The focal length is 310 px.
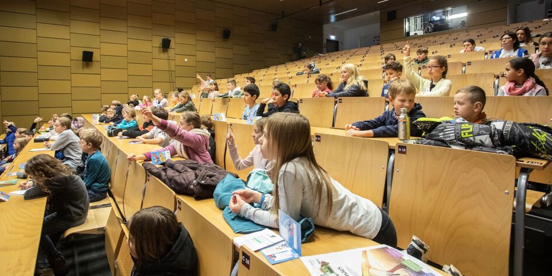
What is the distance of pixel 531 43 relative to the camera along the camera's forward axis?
3990mm

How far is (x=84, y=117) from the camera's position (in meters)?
7.33

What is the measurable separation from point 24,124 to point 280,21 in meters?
8.36

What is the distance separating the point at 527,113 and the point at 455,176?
0.94 m

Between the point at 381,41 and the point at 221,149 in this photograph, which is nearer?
the point at 221,149

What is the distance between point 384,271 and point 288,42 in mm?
11556

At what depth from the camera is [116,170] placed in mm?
2875

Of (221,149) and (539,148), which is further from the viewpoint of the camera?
(221,149)

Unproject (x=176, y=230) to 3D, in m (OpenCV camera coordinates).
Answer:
(-0.40, 0.37, 1.24)

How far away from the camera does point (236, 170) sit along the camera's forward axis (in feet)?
8.51

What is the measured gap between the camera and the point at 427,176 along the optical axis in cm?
143

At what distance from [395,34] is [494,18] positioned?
2.88 m

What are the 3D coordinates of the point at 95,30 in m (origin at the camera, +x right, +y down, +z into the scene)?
(-4.62, -2.74, 7.87)

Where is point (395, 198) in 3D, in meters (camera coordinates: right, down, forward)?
(0.60, 0.30, 1.54)

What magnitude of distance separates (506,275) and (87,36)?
30.3 feet

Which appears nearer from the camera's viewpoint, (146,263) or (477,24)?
(146,263)

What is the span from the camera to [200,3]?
9427mm

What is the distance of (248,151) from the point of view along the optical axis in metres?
2.53

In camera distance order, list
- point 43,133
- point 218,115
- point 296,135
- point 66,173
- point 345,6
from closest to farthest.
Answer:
point 296,135 → point 66,173 → point 218,115 → point 43,133 → point 345,6

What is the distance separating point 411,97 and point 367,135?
0.39m

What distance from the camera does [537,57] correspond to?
9.66ft

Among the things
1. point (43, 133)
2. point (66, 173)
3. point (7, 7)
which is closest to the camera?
point (66, 173)

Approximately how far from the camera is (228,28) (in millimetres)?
10029
